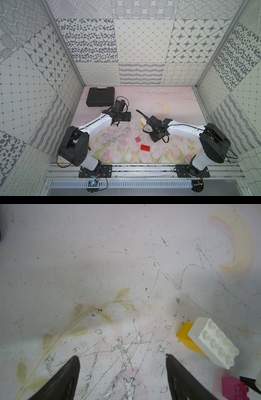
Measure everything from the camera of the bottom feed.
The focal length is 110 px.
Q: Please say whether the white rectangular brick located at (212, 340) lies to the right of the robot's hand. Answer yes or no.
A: Yes
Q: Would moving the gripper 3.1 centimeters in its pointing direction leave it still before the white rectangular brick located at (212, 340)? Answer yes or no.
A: Yes
